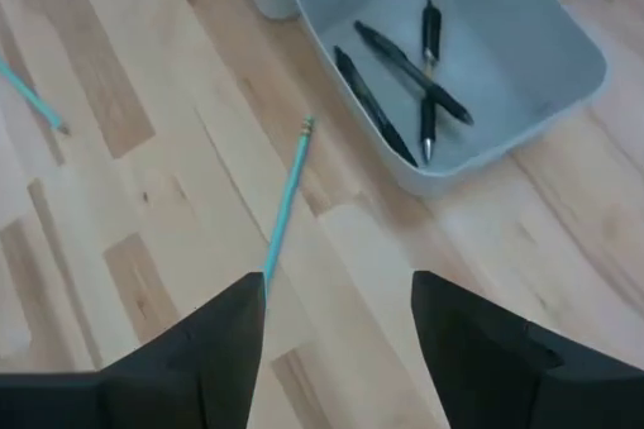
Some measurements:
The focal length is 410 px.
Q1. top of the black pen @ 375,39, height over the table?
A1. It reaches 0.023 metres.

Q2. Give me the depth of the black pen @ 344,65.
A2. Roughly 0.353 metres.

